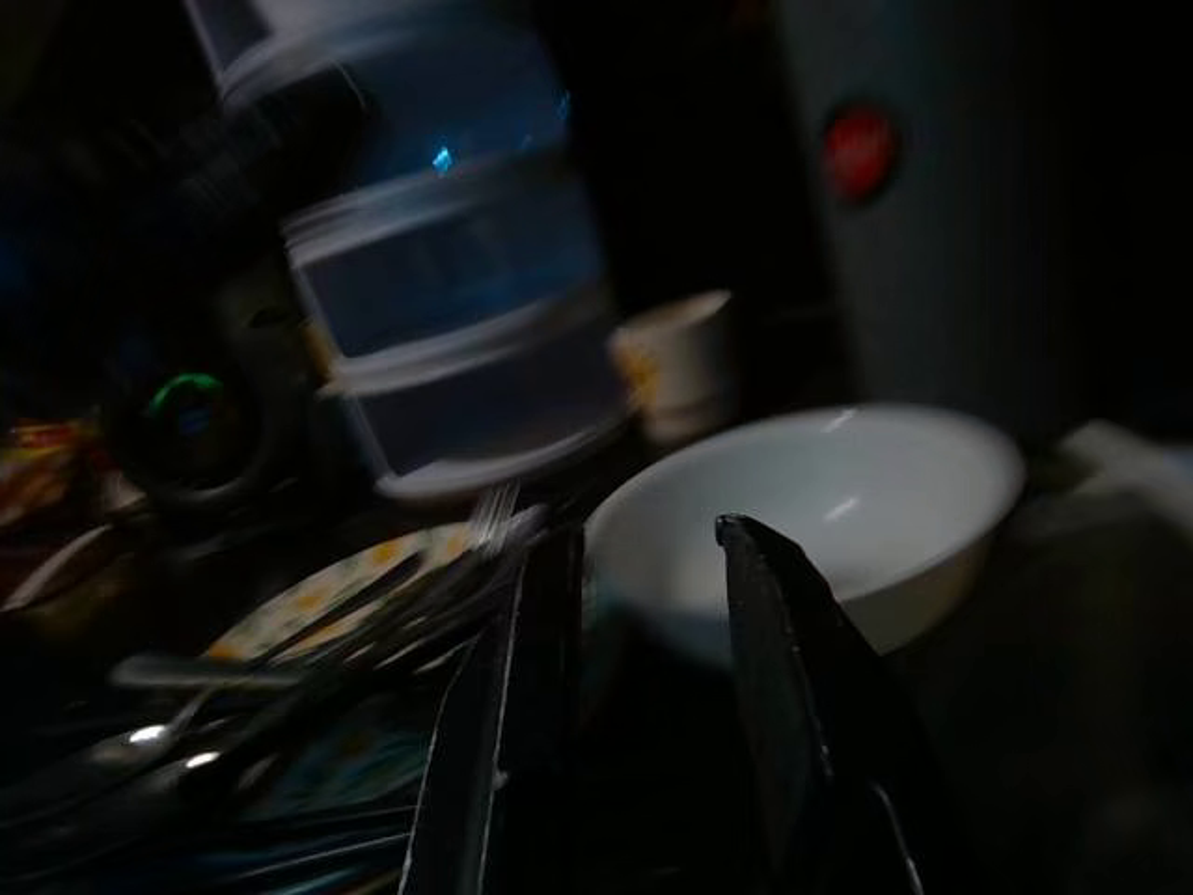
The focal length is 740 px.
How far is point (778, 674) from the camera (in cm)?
7.8
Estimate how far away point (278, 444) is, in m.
0.592
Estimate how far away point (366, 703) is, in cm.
27.7
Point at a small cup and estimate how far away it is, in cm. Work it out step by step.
Pixel: (681, 362)
Edge pixels: (631, 391), (733, 350)
Size in the image = √((733 − 631)² + (391 − 350)²) = 110 px
Real size ≈ 7.6 cm
Distance = focal length × real size ÷ size in the image = 740 × 7.6 ÷ 110 = 51.1 cm
